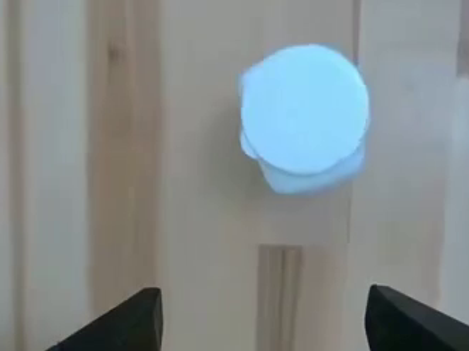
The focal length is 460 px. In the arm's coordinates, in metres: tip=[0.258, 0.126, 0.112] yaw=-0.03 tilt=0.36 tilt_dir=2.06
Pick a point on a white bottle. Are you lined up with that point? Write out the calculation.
White bottle: pixel (305, 92)
Where the gripper would land: (292, 255)
Offset right in the picture ≈ 0.006 m
Offset up in the picture ≈ 0.058 m
Picture right, in the arm's axes = (cos(yaw), sin(yaw)) = (cos(-0.03), sin(-0.03)) = (1.000, -0.030)
Picture up, in the arm's axes = (-sin(yaw), cos(yaw)) = (0.030, 1.000)
Move = offset right × picture right + offset up × picture up = 0.006 × (1.000, -0.030) + 0.058 × (0.030, 1.000) = (0.008, 0.058) m
Target = tip + move = (0.258, 0.126) + (0.008, 0.058) = (0.266, 0.184) m
Length of the move = √(0.008² + 0.058²) = 0.059 m
Lined up (within 0.02 m)? 0.059 ≥ 0.02, so no
